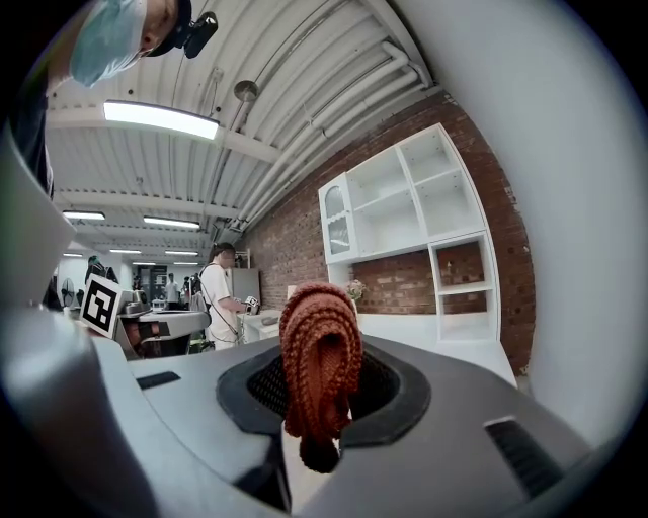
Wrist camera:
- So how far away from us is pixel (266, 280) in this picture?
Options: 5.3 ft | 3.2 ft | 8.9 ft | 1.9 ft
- 8.9 ft
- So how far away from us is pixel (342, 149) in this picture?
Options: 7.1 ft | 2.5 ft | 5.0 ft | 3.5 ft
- 5.0 ft
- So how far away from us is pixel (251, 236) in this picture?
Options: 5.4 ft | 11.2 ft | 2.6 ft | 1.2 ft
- 11.2 ft
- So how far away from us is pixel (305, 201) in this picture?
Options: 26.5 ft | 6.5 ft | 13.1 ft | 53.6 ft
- 6.5 ft
